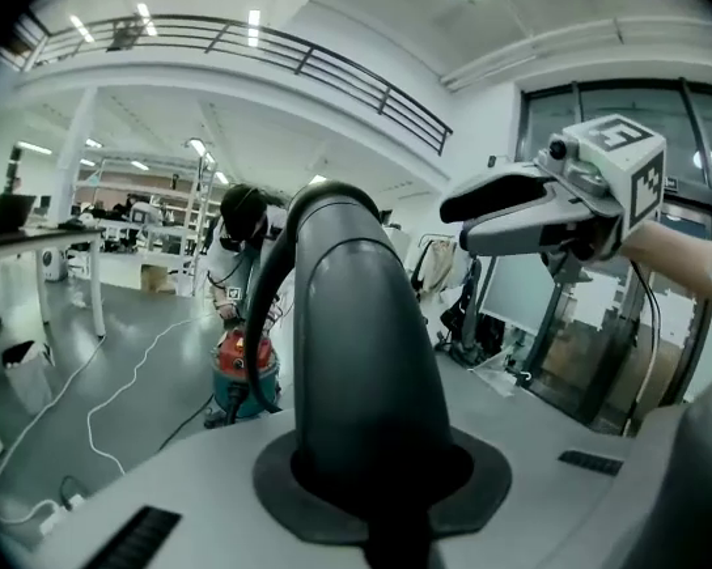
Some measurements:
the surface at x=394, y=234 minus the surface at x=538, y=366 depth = 1.85 metres
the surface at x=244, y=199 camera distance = 0.75 metres
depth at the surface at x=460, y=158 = 2.82 metres
